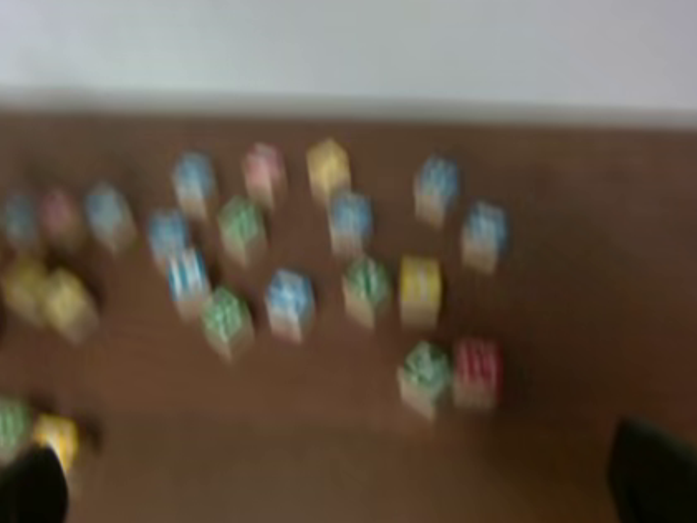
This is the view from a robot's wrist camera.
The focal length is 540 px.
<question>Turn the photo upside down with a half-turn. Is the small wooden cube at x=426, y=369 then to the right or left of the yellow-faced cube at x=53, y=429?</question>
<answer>Left</answer>
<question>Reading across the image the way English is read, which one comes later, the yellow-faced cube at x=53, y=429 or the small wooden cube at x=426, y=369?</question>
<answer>The small wooden cube</answer>
